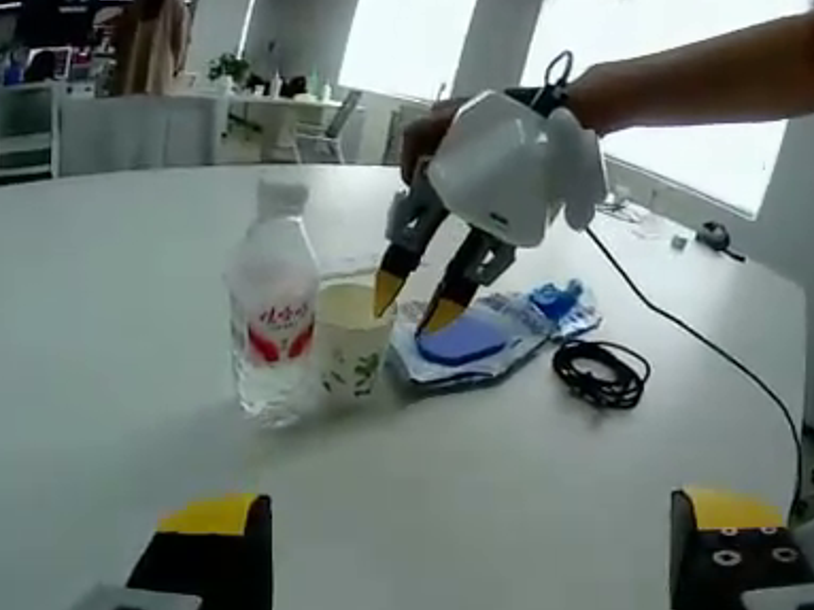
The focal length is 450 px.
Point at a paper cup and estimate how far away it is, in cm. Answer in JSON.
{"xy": [353, 336], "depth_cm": 30.9}
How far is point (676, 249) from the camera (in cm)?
130.9
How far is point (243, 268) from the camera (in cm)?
25.2
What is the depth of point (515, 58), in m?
2.812
